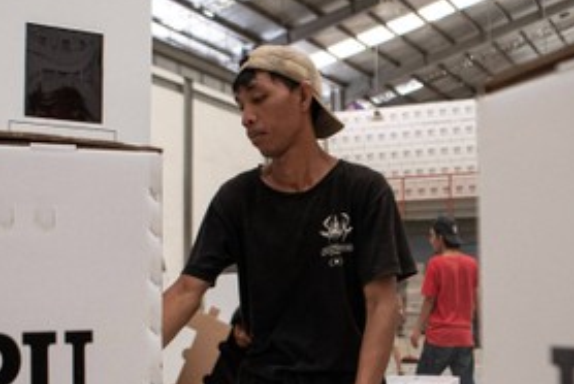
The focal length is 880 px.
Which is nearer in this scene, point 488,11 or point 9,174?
point 9,174

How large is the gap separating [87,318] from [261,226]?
0.86 meters

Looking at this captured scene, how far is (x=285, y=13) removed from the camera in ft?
43.0

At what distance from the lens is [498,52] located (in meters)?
16.8

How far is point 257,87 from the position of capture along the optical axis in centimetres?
180

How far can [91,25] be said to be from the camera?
2.26 meters

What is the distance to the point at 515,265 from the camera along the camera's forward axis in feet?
2.03

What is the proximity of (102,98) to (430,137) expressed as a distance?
24.0ft

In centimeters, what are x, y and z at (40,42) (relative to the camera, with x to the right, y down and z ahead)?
(-59, -36, 219)

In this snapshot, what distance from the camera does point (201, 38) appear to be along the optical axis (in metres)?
12.9

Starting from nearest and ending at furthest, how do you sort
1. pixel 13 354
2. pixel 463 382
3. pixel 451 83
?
pixel 13 354
pixel 463 382
pixel 451 83

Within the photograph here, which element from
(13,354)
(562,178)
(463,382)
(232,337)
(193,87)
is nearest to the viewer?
(562,178)

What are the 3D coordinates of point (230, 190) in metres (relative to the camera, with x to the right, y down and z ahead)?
(-0.12, 0.00, 1.88)

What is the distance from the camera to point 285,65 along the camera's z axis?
5.94 ft

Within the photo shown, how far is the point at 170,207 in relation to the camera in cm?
660

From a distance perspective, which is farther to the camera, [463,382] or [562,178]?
[463,382]

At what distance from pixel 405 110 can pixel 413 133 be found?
281 mm

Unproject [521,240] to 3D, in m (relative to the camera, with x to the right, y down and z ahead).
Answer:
(0.17, 0.03, 0.61)

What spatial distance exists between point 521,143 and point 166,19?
1196cm

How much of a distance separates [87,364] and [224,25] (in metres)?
12.2

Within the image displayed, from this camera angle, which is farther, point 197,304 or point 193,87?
point 193,87

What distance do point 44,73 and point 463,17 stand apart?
45.4 feet

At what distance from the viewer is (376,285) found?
1.68 m
